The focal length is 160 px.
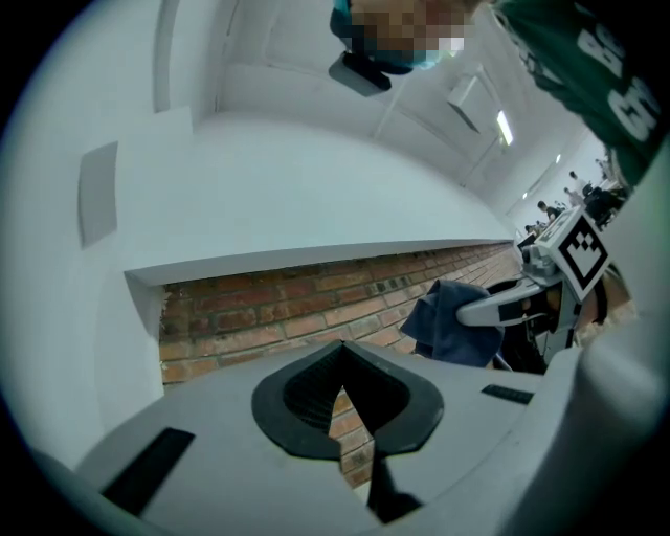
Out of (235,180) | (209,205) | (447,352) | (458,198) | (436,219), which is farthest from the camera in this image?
(458,198)

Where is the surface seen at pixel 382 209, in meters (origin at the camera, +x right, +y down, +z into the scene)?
(0.190, -0.245, 0.644)

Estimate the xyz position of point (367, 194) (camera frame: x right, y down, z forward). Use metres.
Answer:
(0.135, -0.333, 0.678)

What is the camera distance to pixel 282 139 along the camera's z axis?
75.5cm

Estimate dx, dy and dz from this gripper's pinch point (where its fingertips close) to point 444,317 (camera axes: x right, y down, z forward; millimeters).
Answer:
(123, 10, 59)

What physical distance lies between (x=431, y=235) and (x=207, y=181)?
0.950m

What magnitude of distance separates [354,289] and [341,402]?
35.8 centimetres

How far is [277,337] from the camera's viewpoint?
0.393 metres

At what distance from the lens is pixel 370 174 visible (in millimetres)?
841

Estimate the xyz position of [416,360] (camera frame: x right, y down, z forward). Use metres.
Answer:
(0.042, 0.051, 0.074)

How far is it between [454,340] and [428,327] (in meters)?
0.041

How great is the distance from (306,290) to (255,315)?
16.9cm

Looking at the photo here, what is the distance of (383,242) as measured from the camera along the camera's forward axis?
1.726ft

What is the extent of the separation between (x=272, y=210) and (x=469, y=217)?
179.6 centimetres

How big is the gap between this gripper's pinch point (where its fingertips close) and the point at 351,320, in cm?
40.2

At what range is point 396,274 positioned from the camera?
0.672 m

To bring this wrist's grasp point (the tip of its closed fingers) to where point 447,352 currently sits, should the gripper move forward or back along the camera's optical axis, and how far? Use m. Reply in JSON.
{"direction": "forward", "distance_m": 0.048}

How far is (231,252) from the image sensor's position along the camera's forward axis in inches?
12.47

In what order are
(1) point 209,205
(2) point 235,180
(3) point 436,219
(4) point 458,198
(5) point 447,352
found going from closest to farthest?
(5) point 447,352 → (1) point 209,205 → (2) point 235,180 → (3) point 436,219 → (4) point 458,198

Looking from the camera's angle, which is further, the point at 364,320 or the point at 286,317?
the point at 364,320

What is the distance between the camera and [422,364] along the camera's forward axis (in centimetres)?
6.8

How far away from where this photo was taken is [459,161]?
2.227 m

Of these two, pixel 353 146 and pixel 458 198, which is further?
pixel 458 198

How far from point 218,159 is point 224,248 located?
18.95 inches

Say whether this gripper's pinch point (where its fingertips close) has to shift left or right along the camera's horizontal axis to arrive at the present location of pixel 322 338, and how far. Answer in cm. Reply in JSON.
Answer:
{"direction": "left", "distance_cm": 5.3}

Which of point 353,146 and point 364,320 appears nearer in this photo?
point 364,320

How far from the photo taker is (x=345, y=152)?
0.947 metres
